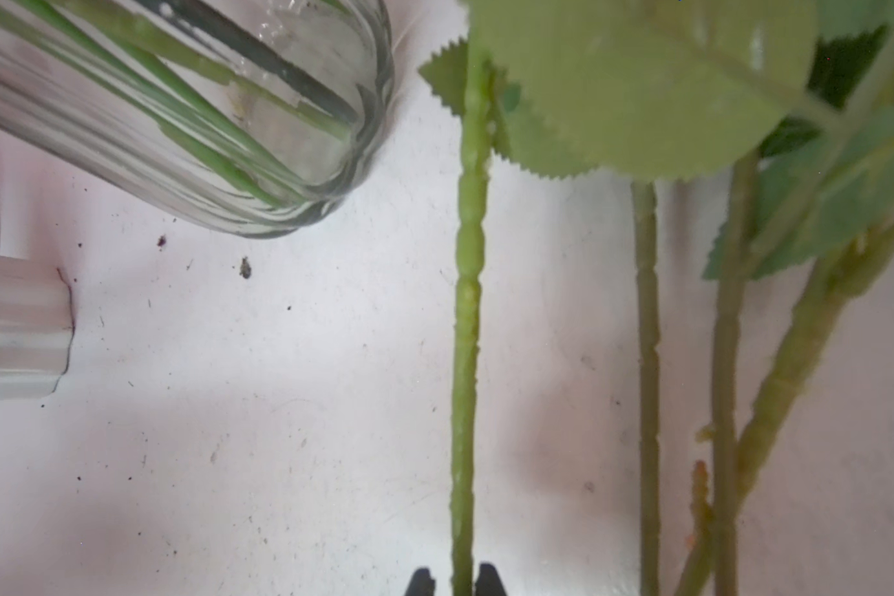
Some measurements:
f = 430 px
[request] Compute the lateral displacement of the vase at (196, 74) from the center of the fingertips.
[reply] From here, 67 mm left.
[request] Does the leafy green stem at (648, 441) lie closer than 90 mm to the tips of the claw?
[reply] yes
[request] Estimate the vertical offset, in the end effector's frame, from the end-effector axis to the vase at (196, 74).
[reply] 95 mm up in the wrist view.
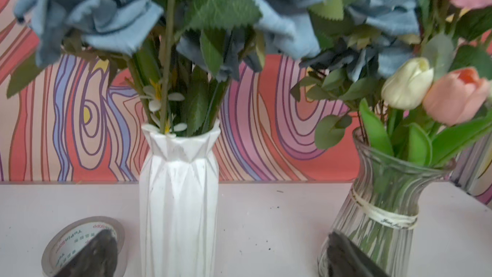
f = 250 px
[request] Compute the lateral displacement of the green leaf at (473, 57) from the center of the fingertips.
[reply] From here, 204 mm right.
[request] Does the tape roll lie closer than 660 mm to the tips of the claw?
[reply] yes
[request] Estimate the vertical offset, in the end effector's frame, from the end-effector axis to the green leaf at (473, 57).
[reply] 31 mm up in the wrist view.
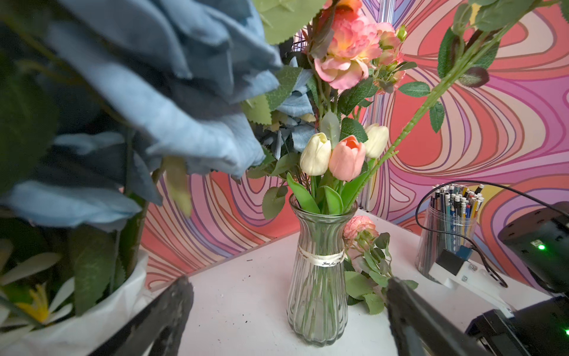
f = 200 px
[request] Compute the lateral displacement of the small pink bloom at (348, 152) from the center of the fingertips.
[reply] From here, 60 mm right.
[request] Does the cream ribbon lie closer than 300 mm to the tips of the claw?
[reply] yes
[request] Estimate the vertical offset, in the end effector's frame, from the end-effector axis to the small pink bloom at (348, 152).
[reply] 21 mm up in the wrist view.
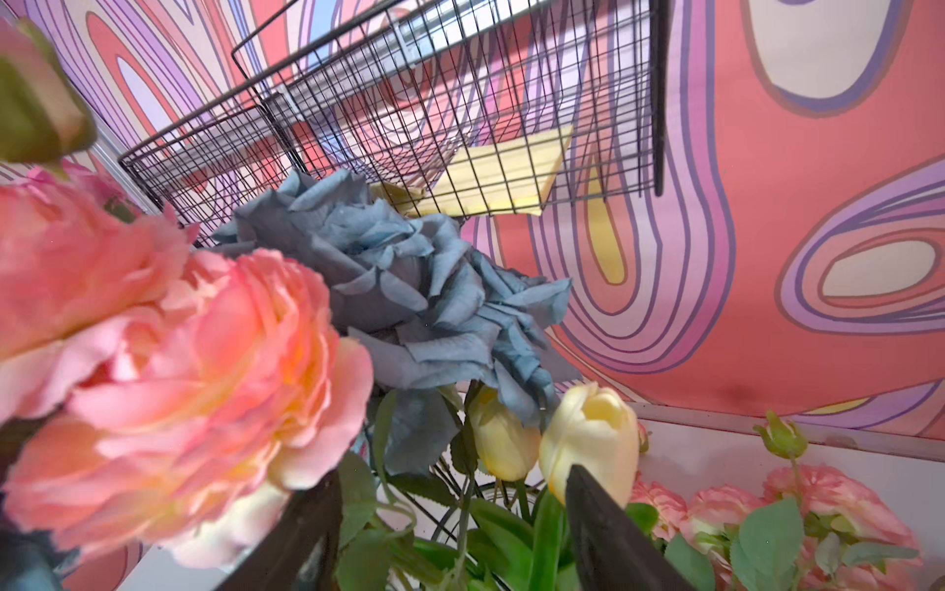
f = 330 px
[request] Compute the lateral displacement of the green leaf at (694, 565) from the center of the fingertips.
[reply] From here, 194 mm right.
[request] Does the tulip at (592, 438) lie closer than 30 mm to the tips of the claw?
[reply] no
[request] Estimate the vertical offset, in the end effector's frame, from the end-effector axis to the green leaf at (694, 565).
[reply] 217 mm down in the wrist view.
